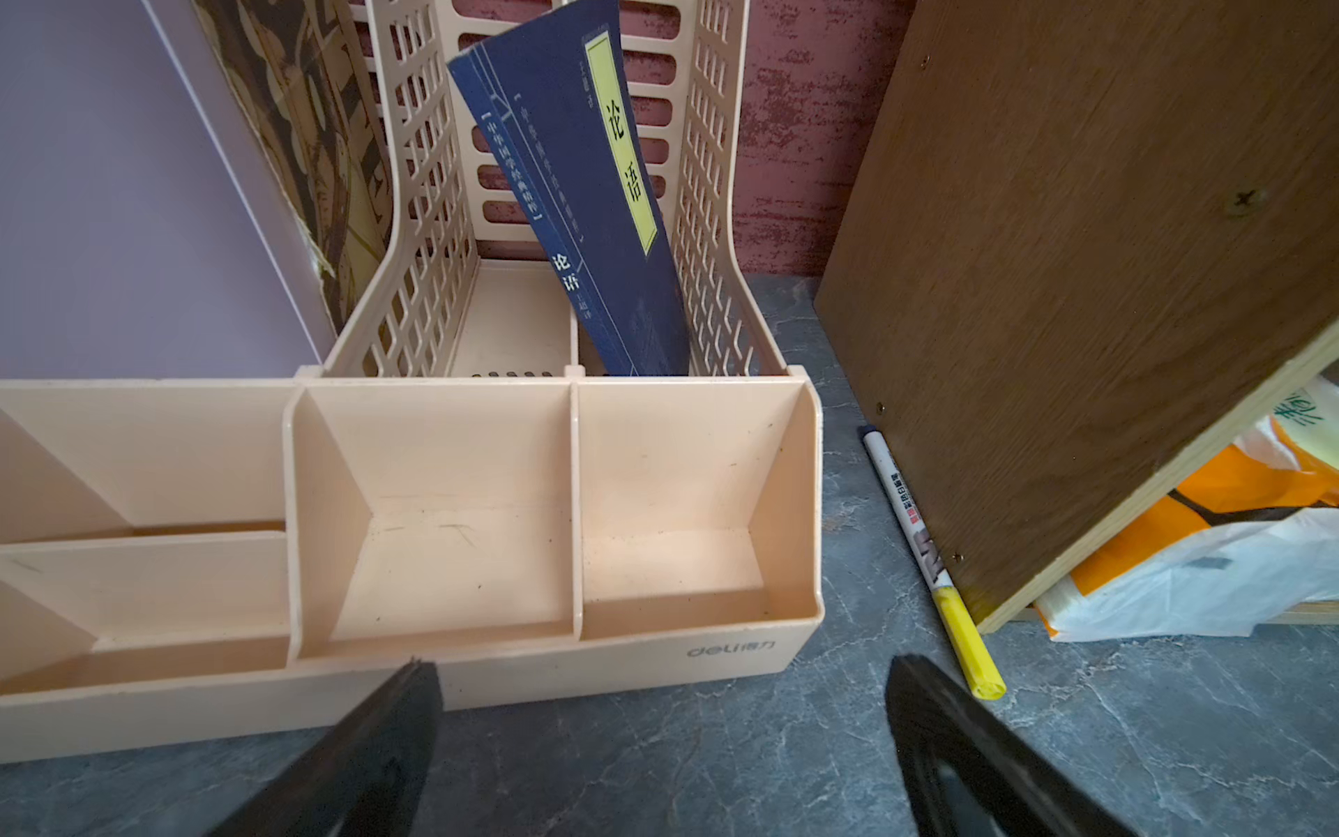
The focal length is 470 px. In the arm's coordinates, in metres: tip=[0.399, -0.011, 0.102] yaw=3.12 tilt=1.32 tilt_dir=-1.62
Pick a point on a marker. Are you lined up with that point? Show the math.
Marker: pixel (973, 658)
Where the gripper would land if lowered vertically: (634, 801)
Error right in the image ≈ 0.136 m
Error up in the image ≈ 0.045 m
Image right, in the arm's axes = (cos(yaw), sin(yaw)) = (cos(3.12), sin(3.12)) = (-1.000, 0.022)
Image up, in the arm's axes = (-sin(yaw), cos(yaw)) = (-0.022, -1.000)
Move = error right * image right + error up * image up = 0.136 * (-1.000, 0.022) + 0.045 * (-0.022, -1.000) = (-0.137, -0.042) m
New position = tip + move = (0.399, -0.011) + (-0.137, -0.042) = (0.262, -0.053) m
Length of the move = sqrt((-0.137)^2 + (-0.042)^2) = 0.143 m
Lined up (within 0.02 m)? 0.143 >= 0.02, so no
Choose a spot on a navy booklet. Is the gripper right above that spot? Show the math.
Navy booklet: pixel (541, 79)
Where the gripper would land if lowered vertically: (634, 801)
Error right in the image ≈ -0.051 m
Error up in the image ≈ 0.160 m
Image right, in the arm's axes = (cos(yaw), sin(yaw)) = (cos(3.12), sin(3.12)) = (-1.000, 0.022)
Image up, in the arm's axes = (-sin(yaw), cos(yaw)) = (-0.022, -1.000)
Move = error right * image right + error up * image up = -0.051 * (-1.000, 0.022) + 0.160 * (-0.022, -1.000) = (0.047, -0.161) m
New position = tip + move = (0.399, -0.011) + (0.047, -0.161) = (0.446, -0.172) m
Length of the move = sqrt(0.047^2 + (-0.161)^2) = 0.168 m
Lined up (within 0.02 m)? 0.168 >= 0.02, so no
